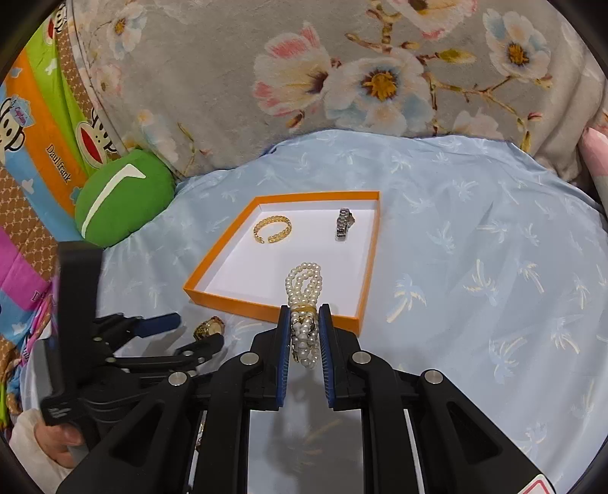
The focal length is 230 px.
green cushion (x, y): (122, 198)
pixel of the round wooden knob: Not in frame
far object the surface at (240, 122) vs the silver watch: surface at (240, 122)
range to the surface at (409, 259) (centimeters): 25.1
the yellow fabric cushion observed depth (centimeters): Yellow fabric cushion not visible
